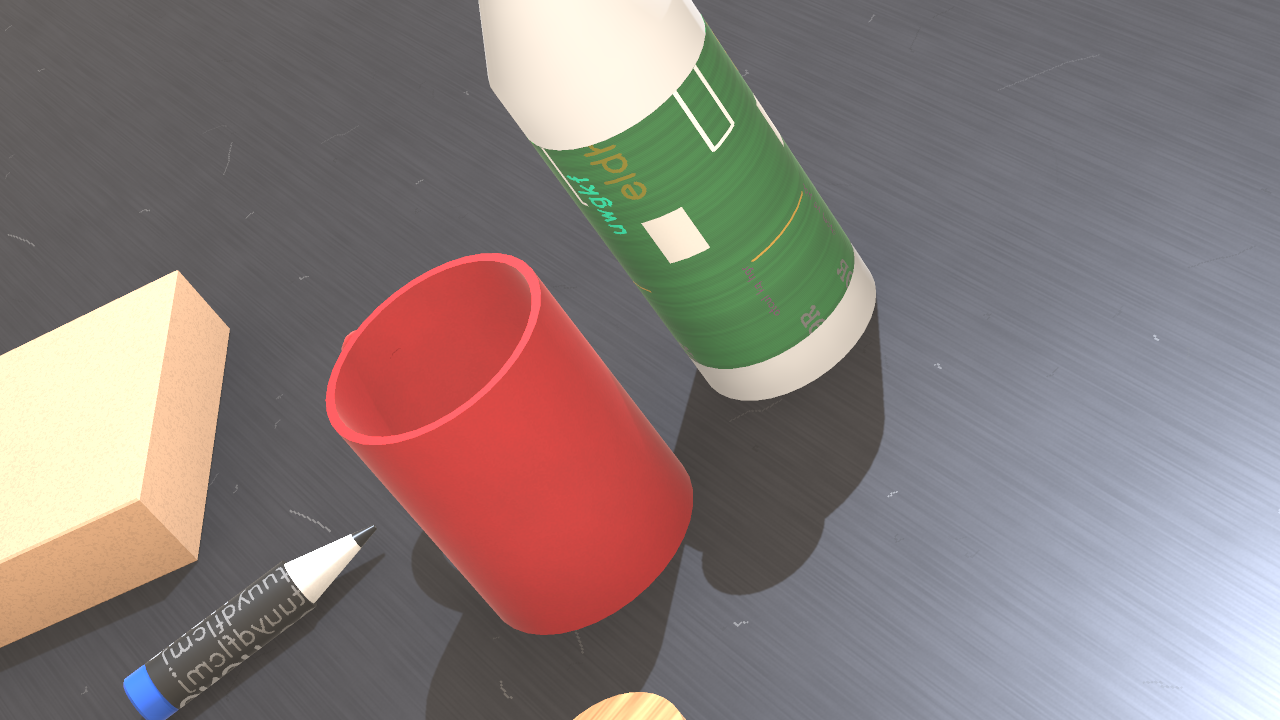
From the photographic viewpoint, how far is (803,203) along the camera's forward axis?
0.781 meters

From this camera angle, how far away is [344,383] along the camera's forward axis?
0.769 metres

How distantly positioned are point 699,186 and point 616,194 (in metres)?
0.024

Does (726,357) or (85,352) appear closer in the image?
(726,357)

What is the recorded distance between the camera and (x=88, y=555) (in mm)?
898

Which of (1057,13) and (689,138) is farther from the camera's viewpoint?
(1057,13)

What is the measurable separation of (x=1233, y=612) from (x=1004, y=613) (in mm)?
65

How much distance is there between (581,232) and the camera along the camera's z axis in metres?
0.918

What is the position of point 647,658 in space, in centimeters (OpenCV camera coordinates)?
(0.2, 8.5, 75.4)

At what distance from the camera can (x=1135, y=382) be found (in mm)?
729

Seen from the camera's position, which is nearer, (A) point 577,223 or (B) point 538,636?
(B) point 538,636

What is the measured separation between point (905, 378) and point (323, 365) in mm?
252

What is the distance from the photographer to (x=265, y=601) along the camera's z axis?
839 mm

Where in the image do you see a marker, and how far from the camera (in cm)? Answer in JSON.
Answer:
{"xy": [238, 629], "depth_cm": 83.8}

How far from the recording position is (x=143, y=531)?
2.925 feet

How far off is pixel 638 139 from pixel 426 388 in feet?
0.359

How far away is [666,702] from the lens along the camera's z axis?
68.0 centimetres

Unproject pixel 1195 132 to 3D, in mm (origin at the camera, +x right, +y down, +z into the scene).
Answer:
(165, -67, 788)
